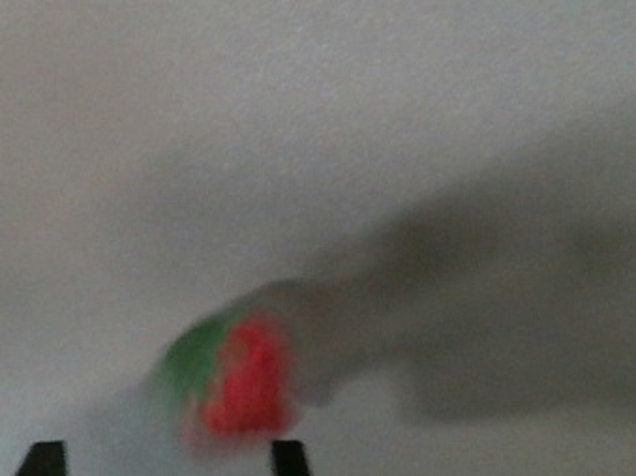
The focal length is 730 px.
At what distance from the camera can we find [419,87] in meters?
0.157

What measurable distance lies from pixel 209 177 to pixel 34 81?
57 millimetres

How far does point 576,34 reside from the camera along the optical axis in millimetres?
144

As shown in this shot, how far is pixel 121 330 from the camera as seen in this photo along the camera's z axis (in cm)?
21.0

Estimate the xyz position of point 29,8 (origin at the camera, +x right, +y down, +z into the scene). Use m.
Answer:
(-0.076, -0.061, 0.181)

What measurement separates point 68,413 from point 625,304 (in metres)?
0.167

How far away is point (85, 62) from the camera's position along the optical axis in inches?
7.15

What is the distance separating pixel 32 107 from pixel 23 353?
8.4 cm

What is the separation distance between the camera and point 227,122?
0.174m

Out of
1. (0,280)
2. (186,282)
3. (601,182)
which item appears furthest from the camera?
(0,280)

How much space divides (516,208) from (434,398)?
52 mm

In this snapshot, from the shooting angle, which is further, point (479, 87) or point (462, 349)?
point (462, 349)

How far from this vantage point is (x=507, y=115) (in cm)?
15.3

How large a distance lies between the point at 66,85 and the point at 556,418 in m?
0.146

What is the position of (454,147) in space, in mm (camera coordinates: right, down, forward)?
(28, -19, 159)

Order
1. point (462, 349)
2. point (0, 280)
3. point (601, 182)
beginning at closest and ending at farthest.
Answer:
1. point (601, 182)
2. point (462, 349)
3. point (0, 280)

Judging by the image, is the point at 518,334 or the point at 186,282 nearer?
the point at 518,334

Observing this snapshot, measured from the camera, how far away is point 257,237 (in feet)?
0.599

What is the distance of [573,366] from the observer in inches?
6.59

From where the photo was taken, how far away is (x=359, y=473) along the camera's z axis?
19.7cm

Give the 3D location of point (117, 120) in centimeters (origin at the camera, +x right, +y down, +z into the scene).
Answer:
(-5.3, -3.1, 18.4)

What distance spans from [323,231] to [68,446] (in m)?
0.126
